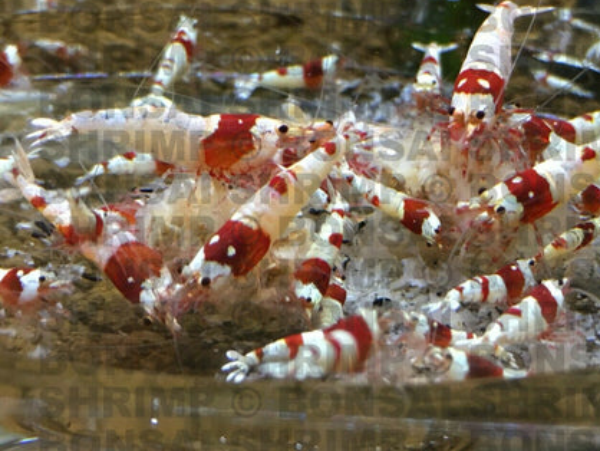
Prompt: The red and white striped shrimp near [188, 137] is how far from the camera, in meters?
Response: Estimated at 0.111 meters.

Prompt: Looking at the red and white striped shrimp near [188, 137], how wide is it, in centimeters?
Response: Around 0.5 centimeters, I'd say.

